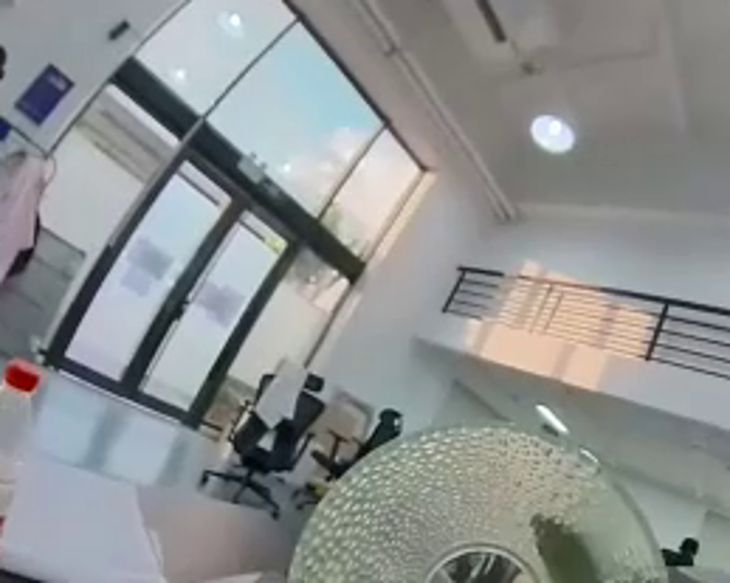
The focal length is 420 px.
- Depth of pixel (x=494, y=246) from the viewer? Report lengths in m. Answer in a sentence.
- I'd estimate 5.86 m.
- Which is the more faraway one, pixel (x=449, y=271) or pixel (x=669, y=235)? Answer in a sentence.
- I think pixel (x=449, y=271).
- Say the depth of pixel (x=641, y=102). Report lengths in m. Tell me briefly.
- Estimated at 3.90 m.
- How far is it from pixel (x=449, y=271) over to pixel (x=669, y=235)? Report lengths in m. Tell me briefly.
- Just about 2.89 m.
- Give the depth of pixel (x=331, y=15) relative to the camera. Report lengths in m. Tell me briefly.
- 4.37 m, roughly.
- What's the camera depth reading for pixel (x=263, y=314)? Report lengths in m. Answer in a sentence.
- It's roughly 4.66 m from the lens.
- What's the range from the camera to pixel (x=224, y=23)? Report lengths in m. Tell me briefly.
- Maybe 3.96 m.
